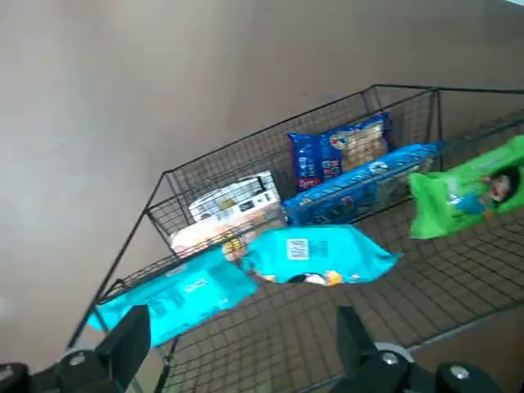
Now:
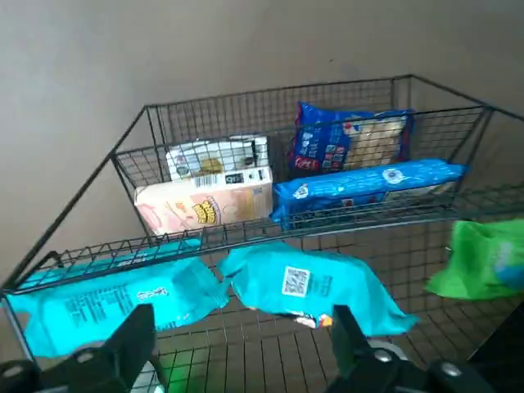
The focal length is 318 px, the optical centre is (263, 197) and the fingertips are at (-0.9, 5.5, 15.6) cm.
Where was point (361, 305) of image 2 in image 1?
[355, 257]
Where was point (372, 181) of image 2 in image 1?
[361, 176]
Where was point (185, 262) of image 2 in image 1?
[215, 260]
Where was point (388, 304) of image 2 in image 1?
[375, 250]
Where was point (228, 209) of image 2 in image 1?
[249, 233]
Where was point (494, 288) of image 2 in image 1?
[459, 218]
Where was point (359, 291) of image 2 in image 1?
[351, 247]
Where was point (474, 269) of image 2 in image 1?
[439, 208]
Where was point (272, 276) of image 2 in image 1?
[278, 248]
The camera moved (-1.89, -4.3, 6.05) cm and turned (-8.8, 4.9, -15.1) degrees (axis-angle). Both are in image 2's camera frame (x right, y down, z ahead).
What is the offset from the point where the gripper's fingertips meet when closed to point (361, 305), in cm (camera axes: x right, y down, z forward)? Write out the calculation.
Same point in image 1: (355, 257)
Lens distortion: small
Without the rotation = (355, 257) rotated by (8.8, -4.9, 15.1) degrees = (313, 225)
Shift in y = 225 − 305 = -80 px
Pixels from centre = 225 − 197 = 28 px
Depth = (focal length × move down − pixels from centre × move ahead) ÷ shift = (318 × (-4.3) − 28 × 6.05) ÷ (-80) = (-1367.4 − 169.4) ÷ (-80) = -1536.8 ÷ (-80) = 19.2 cm
Right of the camera = (x − centre x) × depth ÷ focal length = (361 − 263) × 19.2 ÷ 318 = 5.9 cm
Down from the camera = (y − centre y) × depth ÷ focal length = (305 − 197) × 19.2 ÷ 318 = 6.5 cm
Offset = (right, down, depth) − fingertips = (5.9, 6.5, 19.2) − (-0.9, 5.5, 15.6) = (6.8, 1.0, 3.6) cm
Is that point where the fingertips would close? no
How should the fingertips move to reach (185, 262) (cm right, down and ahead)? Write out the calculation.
Same point in image 1: (215, 260)
Lens distortion: small
Without the rotation = (215, 260) rotated by (8.8, -4.9, 15.1) degrees = (179, 193)
Shift in y = 193 − 262 = -69 px
Pixels from centre = 193 − 197 = -4 px
Depth = (focal length × move down − pixels from centre × move ahead) ÷ shift = (318 × (-4.3) − (-4) × 6.05) ÷ (-69) = (-1367.4 − (-24.2)) ÷ (-69) = -1343.2 ÷ (-69) = 19.5 cm
Right of the camera = (x − centre x) × depth ÷ focal length = (185 − 263) × 19.5 ÷ 318 = -4.8 cm
Down from the camera = (y − centre y) × depth ÷ focal length = (262 − 197) × 19.5 ÷ 318 = 4.0 cm
Offset = (right, down, depth) − fingertips = (-4.8, 4.0, 19.5) − (-0.9, 5.5, 15.6) = (-3.9, -1.5, 3.9) cm
Is that point where the fingertips would close? no
